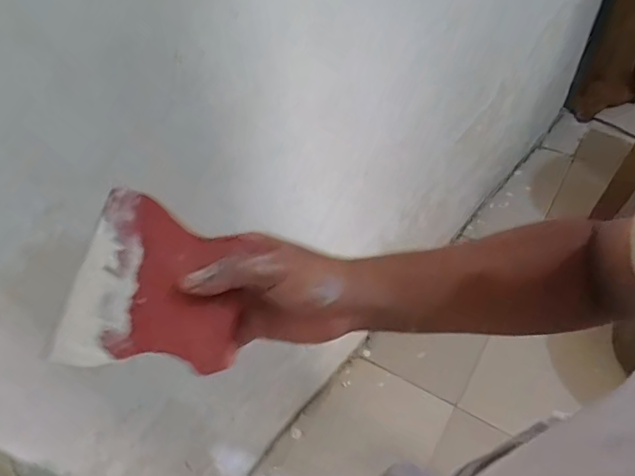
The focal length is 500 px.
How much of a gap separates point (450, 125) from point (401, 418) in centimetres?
90.5

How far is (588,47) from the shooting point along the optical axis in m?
2.203

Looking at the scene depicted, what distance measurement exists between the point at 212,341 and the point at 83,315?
8.3 centimetres

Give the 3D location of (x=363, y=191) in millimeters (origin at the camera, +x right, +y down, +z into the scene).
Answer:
(117, -117, 1268)

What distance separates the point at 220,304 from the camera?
1.126 feet

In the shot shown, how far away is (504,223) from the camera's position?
1972mm

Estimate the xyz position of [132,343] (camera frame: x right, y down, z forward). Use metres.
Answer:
(-0.116, 0.066, 0.317)

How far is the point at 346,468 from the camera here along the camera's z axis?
57.63 inches

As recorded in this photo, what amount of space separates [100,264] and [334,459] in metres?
1.312

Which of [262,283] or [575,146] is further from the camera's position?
[575,146]

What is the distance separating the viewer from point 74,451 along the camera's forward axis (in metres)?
0.803

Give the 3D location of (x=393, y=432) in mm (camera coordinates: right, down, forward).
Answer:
(225, 579, 1494)

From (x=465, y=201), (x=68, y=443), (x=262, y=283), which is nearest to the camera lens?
(x=262, y=283)

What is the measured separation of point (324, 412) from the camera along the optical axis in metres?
1.492

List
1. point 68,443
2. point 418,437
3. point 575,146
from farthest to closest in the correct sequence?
point 575,146 → point 418,437 → point 68,443

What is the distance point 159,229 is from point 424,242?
138.3 cm

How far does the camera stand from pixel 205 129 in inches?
27.78

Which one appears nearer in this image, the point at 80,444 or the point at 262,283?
the point at 262,283

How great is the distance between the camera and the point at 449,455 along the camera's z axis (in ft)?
4.824

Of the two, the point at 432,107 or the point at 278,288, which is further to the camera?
the point at 432,107

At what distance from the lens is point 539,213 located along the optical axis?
2065 mm

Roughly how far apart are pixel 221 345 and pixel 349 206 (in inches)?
38.49

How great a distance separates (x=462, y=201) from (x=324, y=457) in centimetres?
103.6
